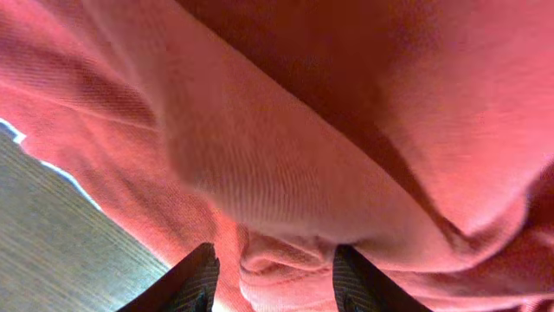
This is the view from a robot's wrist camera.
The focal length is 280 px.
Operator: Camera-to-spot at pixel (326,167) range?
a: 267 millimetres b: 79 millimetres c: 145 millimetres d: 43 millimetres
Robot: b: 79 millimetres
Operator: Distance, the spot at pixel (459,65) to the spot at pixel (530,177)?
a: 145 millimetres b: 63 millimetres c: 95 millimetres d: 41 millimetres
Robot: d: 41 millimetres
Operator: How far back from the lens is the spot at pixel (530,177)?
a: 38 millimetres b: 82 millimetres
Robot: b: 82 millimetres
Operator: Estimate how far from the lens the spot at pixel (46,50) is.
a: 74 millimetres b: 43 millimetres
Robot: a: 74 millimetres
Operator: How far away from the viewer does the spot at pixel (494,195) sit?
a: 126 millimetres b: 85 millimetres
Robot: b: 85 millimetres
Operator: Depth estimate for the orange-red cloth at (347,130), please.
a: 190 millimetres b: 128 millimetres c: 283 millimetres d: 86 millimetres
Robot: d: 86 millimetres
